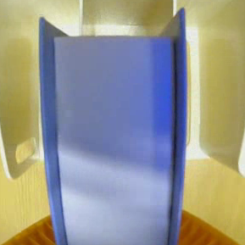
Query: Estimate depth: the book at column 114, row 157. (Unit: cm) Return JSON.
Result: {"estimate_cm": 9.0}
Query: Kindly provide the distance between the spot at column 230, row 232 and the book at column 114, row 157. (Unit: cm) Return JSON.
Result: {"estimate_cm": 40.9}
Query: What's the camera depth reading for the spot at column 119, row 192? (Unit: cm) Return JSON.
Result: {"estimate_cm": 9.2}
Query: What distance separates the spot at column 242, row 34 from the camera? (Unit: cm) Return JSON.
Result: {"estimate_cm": 21.5}
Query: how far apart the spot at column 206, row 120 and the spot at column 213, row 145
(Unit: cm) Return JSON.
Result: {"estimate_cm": 4.2}
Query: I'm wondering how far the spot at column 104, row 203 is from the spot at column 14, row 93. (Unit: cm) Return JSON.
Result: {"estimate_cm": 19.3}
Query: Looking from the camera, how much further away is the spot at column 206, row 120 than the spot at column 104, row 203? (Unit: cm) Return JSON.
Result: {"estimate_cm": 24.7}
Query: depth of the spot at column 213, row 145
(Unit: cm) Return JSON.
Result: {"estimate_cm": 31.7}
